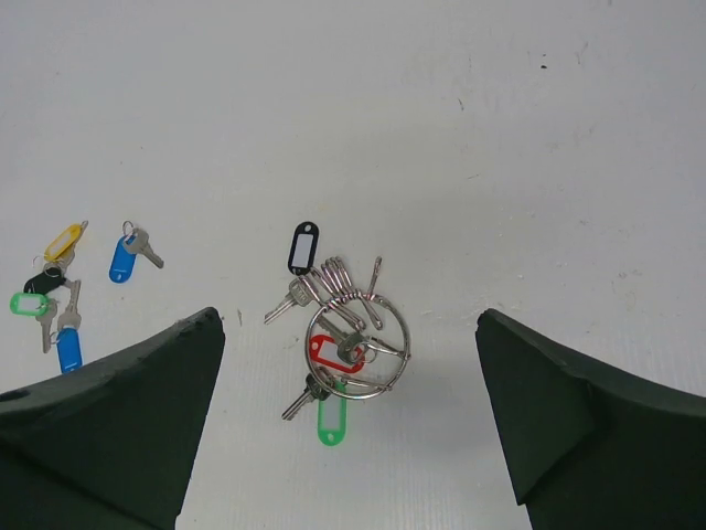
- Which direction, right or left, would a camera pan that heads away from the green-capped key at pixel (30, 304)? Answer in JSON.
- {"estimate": "right"}
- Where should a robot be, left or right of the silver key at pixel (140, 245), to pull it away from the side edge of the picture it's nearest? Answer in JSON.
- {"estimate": "right"}
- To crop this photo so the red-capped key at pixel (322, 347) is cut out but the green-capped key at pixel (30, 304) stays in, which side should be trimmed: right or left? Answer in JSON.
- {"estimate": "right"}
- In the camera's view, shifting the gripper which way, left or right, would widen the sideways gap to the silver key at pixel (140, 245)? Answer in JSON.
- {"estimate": "right"}
